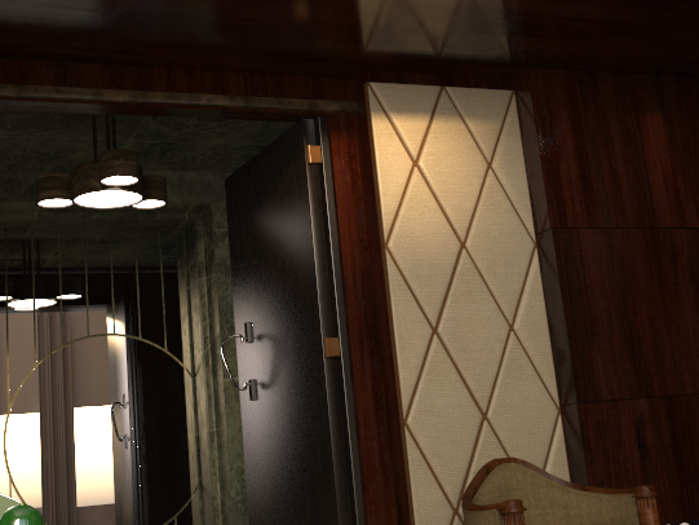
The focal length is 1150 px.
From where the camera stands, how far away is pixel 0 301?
521cm

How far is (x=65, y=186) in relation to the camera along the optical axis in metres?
4.41

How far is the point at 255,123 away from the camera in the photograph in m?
4.77

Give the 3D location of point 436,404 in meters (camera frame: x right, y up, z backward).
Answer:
(0.28, -0.46, -3.79)

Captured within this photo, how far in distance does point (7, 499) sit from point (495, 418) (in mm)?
2795

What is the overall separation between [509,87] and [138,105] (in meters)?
1.39

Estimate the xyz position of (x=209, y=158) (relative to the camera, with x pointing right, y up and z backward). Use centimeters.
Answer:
(-63, 47, -519)

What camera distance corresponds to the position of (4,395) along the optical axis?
5.13m

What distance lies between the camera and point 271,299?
4250mm

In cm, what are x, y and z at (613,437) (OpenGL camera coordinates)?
(89, -59, -392)

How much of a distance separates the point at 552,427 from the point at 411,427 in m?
0.53

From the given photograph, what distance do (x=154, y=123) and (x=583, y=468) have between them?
7.09ft

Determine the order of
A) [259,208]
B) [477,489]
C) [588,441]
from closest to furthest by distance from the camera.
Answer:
[477,489] < [588,441] < [259,208]

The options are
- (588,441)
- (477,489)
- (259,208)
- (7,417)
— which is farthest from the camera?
(7,417)

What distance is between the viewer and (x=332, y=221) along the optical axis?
3966mm

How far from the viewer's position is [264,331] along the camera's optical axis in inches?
170

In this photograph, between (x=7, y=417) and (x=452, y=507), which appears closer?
(x=452, y=507)

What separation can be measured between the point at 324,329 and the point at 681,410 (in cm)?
130

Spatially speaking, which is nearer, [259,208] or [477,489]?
[477,489]

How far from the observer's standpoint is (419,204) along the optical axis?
3.94m

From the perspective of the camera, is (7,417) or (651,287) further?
(7,417)

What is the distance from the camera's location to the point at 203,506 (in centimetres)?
534

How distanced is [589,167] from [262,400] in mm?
1481
